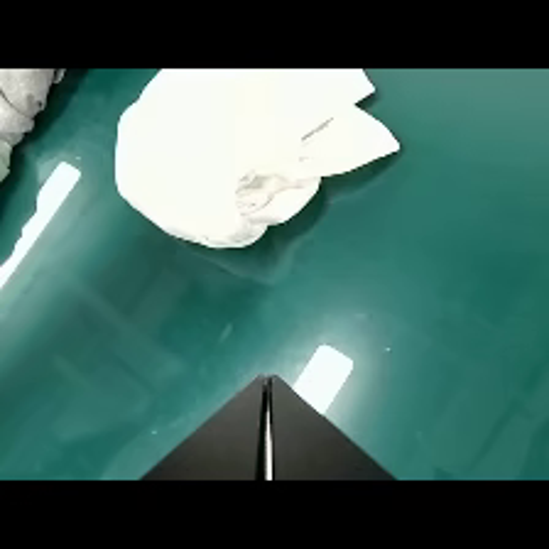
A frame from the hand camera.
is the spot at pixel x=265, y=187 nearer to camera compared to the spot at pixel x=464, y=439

No.

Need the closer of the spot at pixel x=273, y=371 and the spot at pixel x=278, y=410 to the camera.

The spot at pixel x=278, y=410.

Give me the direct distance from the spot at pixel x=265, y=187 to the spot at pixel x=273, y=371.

Roughly 15.0 centimeters.

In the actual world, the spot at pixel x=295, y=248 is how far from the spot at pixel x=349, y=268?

Roughly 5.0 centimeters.

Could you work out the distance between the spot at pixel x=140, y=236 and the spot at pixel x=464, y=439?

Roughly 33.1 centimeters.

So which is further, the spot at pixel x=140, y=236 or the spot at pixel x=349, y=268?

The spot at pixel x=140, y=236.

